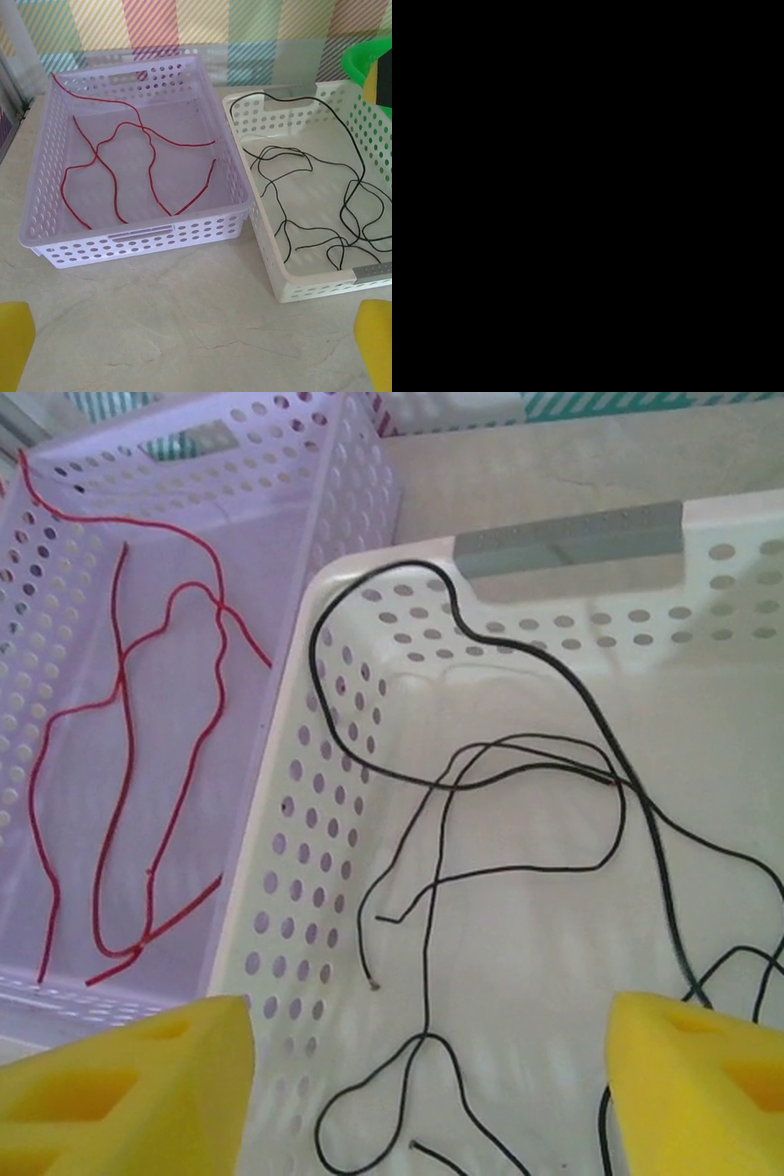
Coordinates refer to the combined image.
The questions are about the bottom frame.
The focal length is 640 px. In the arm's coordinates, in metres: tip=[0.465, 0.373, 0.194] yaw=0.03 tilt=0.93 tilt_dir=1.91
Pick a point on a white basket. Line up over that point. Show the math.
White basket: at (288, 817)
Spot straight below the gripper: (602, 1049)
Gap right in the image ≈ -0.100 m
Gap up in the image ≈ 0.084 m
Image right, in the arm's axes = (cos(yaw), sin(yaw)) = (cos(0.03), sin(0.03)) = (1.000, 0.030)
Image up, in the arm's axes = (-sin(yaw), cos(yaw)) = (-0.030, 1.000)
Move = gap right * image right + gap up * image up = -0.100 * (1.000, 0.030) + 0.084 * (-0.030, 1.000) = (-0.103, 0.081) m
Goal = tip + move = (0.465, 0.373) + (-0.103, 0.081) = (0.362, 0.454) m
Distance to move = sqrt((-0.103)^2 + 0.081^2) = 0.131 m
Lined up already (within 0.02 m)? 0.131 >= 0.02, so no
